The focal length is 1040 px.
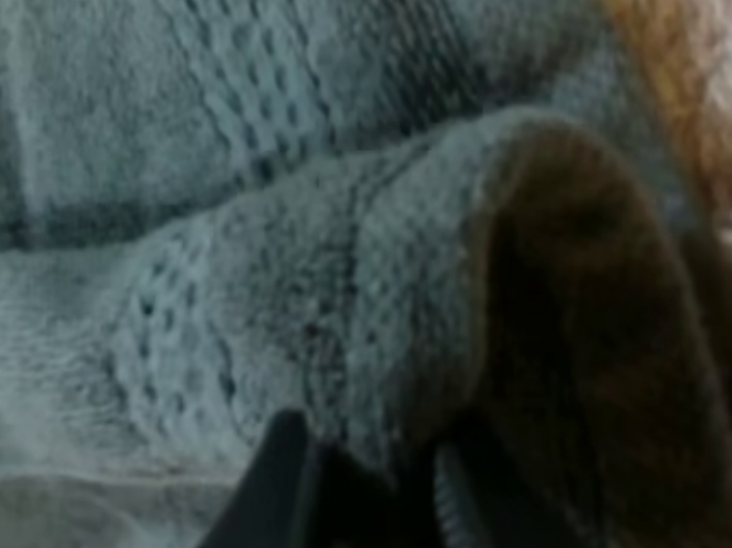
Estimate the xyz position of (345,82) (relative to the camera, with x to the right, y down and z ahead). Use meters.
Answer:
(-0.003, -0.024, 0.131)

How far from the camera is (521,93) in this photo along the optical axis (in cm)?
12.0

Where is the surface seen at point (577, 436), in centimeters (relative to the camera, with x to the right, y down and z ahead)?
(2.4, 1.8, 11.8)

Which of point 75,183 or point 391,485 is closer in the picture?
point 391,485

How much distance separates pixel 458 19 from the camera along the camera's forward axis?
0.125 metres

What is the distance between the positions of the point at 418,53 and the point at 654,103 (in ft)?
0.093

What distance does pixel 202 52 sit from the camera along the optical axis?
145 millimetres

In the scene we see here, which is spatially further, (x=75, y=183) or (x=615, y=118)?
(x=75, y=183)

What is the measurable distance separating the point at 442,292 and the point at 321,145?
0.045 m

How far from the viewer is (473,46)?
0.124m

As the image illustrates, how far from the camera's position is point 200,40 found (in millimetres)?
145

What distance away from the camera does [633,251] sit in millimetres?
112

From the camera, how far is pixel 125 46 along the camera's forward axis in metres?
0.152

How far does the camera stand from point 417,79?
12.6 cm

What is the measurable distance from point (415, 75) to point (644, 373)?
44mm

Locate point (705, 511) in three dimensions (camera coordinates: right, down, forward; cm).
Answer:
(3.7, 2.6, 11.5)

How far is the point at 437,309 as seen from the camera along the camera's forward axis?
94 mm

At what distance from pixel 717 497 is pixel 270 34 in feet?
0.259

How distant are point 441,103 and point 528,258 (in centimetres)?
2.4

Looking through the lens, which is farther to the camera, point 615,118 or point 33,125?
point 33,125
